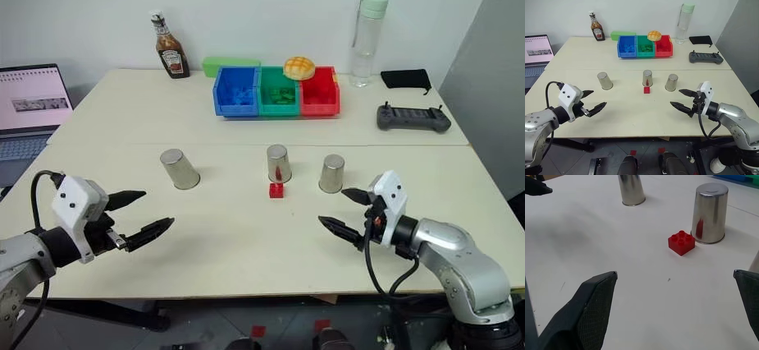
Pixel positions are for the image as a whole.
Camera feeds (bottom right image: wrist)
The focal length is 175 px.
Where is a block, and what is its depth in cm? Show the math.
Location: (681, 242)
Opposite edges: (671, 249), (691, 236)
Span in pixels = sqrt((691 - 671)**2 + (249 - 236)**2) = 24 px
Actual span ~ 4.0 cm
Distance = focal length * actual span / span in pixels = 175 * 4.0 / 24 = 29.2 cm
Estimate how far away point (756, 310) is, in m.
0.080
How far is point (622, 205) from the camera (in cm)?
43.7
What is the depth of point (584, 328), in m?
0.062
